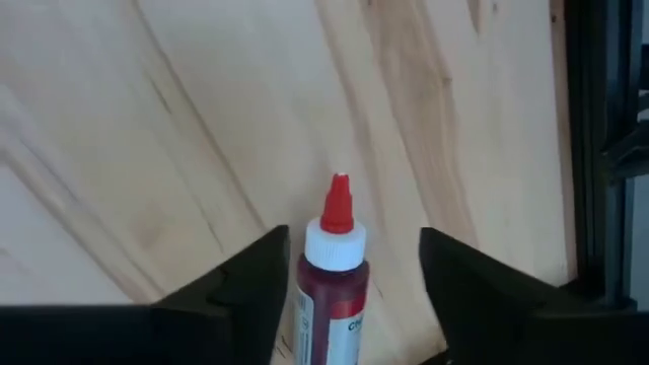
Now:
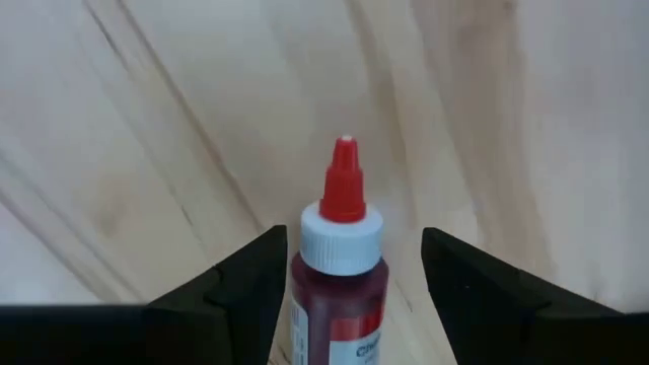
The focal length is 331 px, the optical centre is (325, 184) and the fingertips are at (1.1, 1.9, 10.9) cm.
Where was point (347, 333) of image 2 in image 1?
[342, 312]
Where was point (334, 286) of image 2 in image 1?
[332, 279]
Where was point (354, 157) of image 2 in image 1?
[346, 187]
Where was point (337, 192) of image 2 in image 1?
[334, 212]
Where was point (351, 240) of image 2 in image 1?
[344, 245]
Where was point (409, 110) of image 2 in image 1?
[381, 148]
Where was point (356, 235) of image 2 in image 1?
[348, 242]
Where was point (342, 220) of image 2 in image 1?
[337, 231]
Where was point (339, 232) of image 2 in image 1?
[335, 240]
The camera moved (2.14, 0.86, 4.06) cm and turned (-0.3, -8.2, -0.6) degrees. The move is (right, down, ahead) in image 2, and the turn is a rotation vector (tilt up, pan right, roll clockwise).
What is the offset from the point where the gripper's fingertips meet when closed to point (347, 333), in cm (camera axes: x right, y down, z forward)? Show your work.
In image 1: (342, 312)
Lens distortion: small
Without the rotation = (342, 312) rotated by (0.3, 8.2, 0.6) degrees = (389, 313)
Shift in x = 389 − 347 = 42 px
Pixels from centre = 389 − 325 = 64 px
Depth = (focal length × move right − pixels from centre × move ahead) / shift = (331 × 2.14 − 64 × 4.06) / 42 = (708.34 − 259.84) / 42 = 448.5 / 42 = 10.7 cm
Right of the camera = (x − centre x) × depth / focal length = (347 − 325) × 10.7 / 331 = 0.7 cm
Down from the camera = (y − centre y) × depth / focal length = (333 − 184) × 10.7 / 331 = 4.8 cm
Offset = (right, down, depth) − fingertips = (0.7, 4.8, 10.7) − (1.1, 1.9, 10.9) = (-0.4, 2.9, -0.2) cm
If I closed now, would that point be between the fingertips? no
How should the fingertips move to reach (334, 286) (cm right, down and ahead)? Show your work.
In image 1: (332, 279)
Lens distortion: small
Without the rotation = (332, 279) rotated by (0.3, 8.2, 0.6) degrees = (379, 279)
Shift in x = 379 − 334 = 45 px
Pixels from centre = 379 − 325 = 54 px
Depth = (focal length × move right − pixels from centre × move ahead) / shift = (331 × 2.14 − 54 × 4.06) / 45 = (708.34 − 219.24) / 45 = 489.1 / 45 = 10.9 cm
Right of the camera = (x − centre x) × depth / focal length = (334 − 325) × 10.9 / 331 = 0.3 cm
Down from the camera = (y − centre y) × depth / focal length = (286 − 184) × 10.9 / 331 = 3.4 cm
Offset = (right, down, depth) − fingertips = (0.3, 3.4, 10.9) − (1.1, 1.9, 10.9) = (-0.8, 1.5, 0.0) cm
If I closed now, would that point be between the fingertips? maybe
